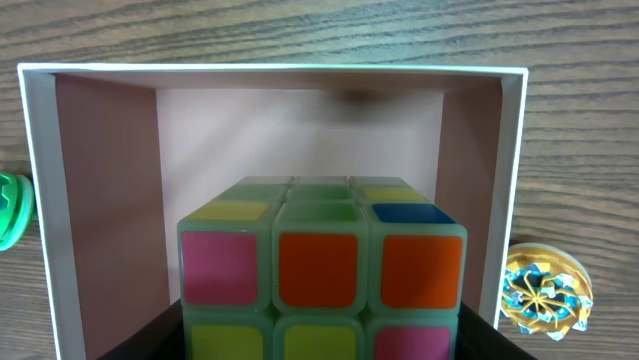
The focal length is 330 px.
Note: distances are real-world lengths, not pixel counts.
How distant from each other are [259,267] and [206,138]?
0.564ft

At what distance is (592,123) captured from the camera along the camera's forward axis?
0.643 ft

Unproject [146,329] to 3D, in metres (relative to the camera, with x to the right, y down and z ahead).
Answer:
(-0.033, 0.029, 0.063)

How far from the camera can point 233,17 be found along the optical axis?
0.662 ft

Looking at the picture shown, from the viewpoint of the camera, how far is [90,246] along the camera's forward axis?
15.8cm

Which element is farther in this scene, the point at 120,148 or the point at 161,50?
the point at 161,50

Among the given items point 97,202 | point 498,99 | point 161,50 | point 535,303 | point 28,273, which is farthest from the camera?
point 28,273

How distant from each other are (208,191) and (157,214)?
0.04m

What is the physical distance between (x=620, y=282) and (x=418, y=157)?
0.16 m

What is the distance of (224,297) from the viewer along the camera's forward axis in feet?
0.21

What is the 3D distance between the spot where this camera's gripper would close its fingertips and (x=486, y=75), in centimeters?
9.5

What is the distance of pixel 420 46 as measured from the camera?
19.6 centimetres

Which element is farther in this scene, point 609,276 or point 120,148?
point 609,276

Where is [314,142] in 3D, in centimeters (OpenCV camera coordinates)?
(-0.2, -2.3, 21.1)

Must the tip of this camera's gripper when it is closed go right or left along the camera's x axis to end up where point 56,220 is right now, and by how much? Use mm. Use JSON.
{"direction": "left", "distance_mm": 112}

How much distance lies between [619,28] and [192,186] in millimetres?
279

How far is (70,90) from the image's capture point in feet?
0.47

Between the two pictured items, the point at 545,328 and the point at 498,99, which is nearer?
the point at 498,99

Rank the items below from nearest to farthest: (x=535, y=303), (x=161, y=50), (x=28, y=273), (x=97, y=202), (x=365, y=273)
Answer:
1. (x=365, y=273)
2. (x=97, y=202)
3. (x=535, y=303)
4. (x=161, y=50)
5. (x=28, y=273)

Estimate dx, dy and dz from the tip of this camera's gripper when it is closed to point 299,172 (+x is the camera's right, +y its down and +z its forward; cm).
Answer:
(-1.1, -3.9, 12.1)

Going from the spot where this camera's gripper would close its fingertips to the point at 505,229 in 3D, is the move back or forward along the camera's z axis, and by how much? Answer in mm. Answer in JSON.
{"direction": "forward", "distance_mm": 28}

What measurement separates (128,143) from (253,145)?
2.86 inches

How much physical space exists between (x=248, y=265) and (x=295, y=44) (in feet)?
0.56

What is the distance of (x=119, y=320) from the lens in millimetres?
183

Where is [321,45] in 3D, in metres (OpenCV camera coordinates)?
(0.003, -0.083, 0.201)

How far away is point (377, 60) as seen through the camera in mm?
200

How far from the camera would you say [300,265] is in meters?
0.06
